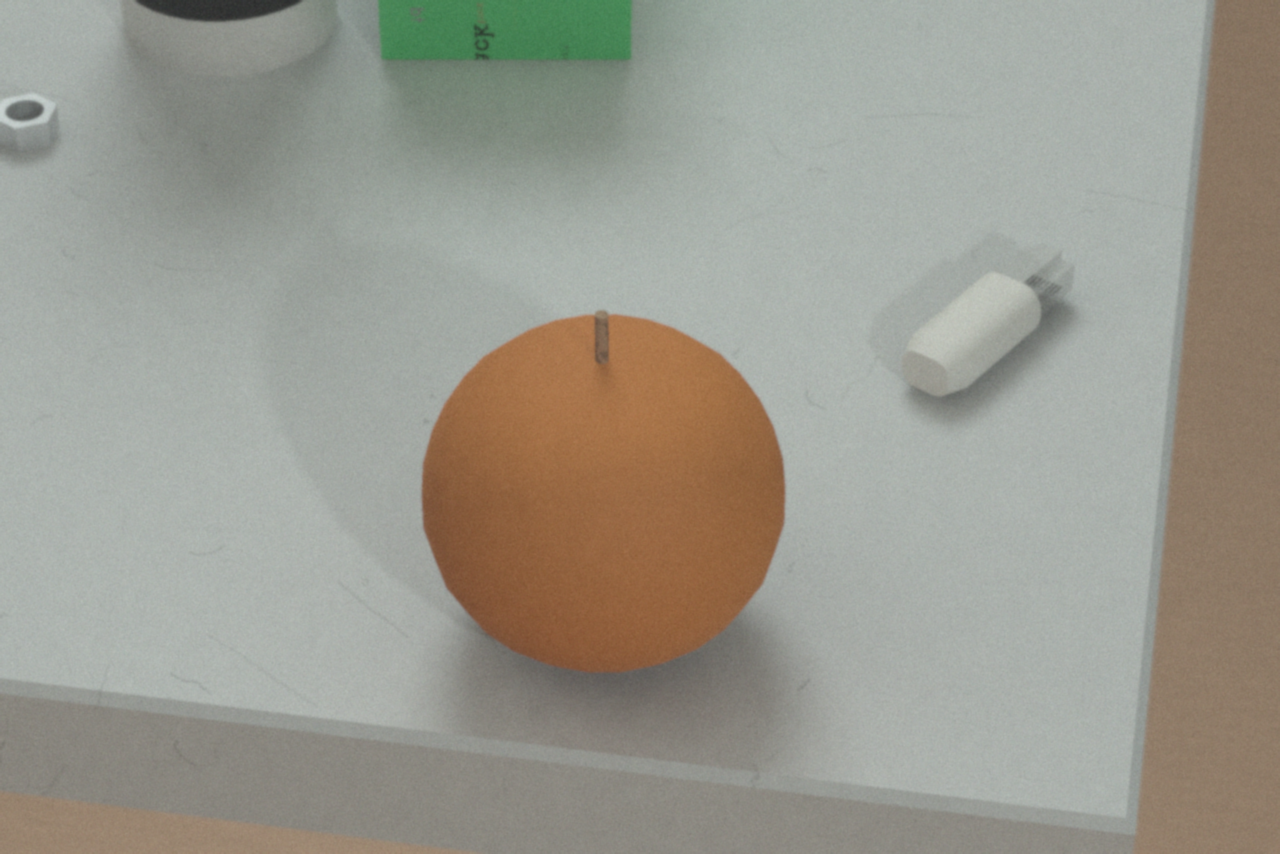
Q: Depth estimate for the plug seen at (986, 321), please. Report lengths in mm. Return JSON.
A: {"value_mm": 711}
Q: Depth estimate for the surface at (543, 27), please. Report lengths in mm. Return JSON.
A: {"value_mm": 804}
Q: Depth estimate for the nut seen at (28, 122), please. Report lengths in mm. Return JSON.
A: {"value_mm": 778}
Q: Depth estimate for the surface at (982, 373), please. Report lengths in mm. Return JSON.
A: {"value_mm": 712}
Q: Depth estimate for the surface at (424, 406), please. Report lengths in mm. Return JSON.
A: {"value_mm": 708}
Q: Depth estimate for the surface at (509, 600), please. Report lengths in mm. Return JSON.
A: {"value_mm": 616}
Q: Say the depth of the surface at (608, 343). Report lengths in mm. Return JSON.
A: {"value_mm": 616}
